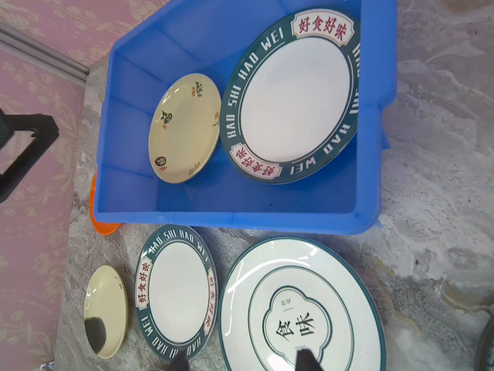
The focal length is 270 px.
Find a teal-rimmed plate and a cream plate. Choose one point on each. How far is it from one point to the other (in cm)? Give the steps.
Teal-rimmed plate: at (290, 107), depth ≈ 29.8 cm
Cream plate: at (185, 128), depth ≈ 40.4 cm
Gap across the image ≈ 14.1 cm
Depth gap = 40.4 − 29.8 = 10.6 cm
Straight-line distance = √(gap across the image² + depth gap²) = √(14.1² + 10.6²) = 17.6 cm
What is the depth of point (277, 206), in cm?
30.2
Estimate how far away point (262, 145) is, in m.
0.313
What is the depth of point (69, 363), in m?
0.586
